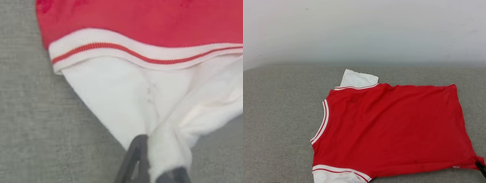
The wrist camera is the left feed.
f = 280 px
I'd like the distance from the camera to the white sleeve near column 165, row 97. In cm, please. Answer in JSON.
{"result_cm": 16.3}
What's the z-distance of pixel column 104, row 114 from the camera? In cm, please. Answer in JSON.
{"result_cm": 15.6}
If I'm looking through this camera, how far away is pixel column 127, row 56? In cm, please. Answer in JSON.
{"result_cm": 17.4}
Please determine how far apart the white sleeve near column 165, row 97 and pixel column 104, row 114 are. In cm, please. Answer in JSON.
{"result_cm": 3.6}
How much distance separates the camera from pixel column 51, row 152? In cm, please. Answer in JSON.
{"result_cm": 15.3}
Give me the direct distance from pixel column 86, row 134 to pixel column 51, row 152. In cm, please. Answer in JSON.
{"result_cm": 2.1}
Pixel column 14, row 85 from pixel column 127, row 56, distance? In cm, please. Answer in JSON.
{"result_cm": 6.5}
